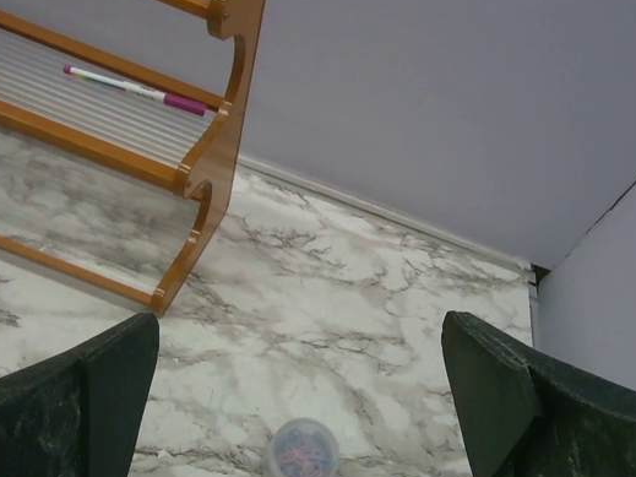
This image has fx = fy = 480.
how far away is the point at (635, 98) from the camera in this shot
In meters, please.
=> Measured from the camera, the point at (635, 98) is 0.535 m away.
Camera distance of the point at (617, 329) (meters)?
=> The photo places the point at (617, 329) at a depth of 0.535 m.
How much distance separates the camera from the point at (110, 244) (meters)?
=> The point at (110, 244) sits 0.548 m from the camera.
